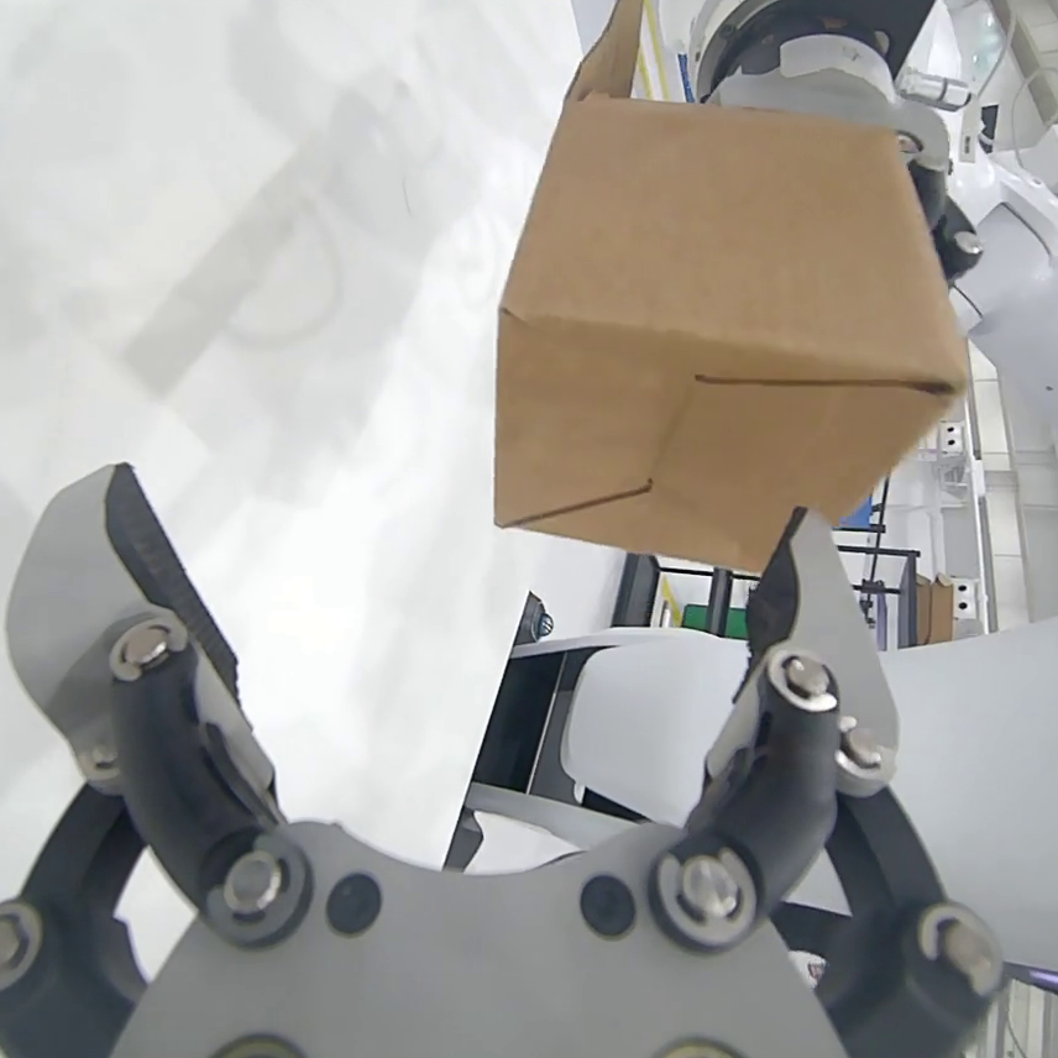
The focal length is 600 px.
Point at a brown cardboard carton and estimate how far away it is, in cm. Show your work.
Position in the image: (728, 329)
Edges: (520, 244), (963, 384)
Apparent size = √((963 - 520)² + (384 - 244)²) = 465 px
Real size ≈ 7.8 cm
Depth = focal length · real size / apparent size = 600 · 7.8 / 465 = 10.1 cm
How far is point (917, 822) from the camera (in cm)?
38.5
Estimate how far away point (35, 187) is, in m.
0.165
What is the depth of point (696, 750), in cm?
50.8
